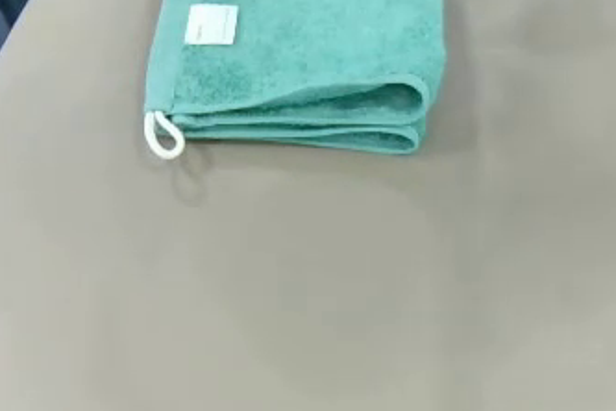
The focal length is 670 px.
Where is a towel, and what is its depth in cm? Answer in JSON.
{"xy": [300, 39], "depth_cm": 40.6}
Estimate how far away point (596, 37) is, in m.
0.450
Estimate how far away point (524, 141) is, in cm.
40.8
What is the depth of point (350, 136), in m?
0.396
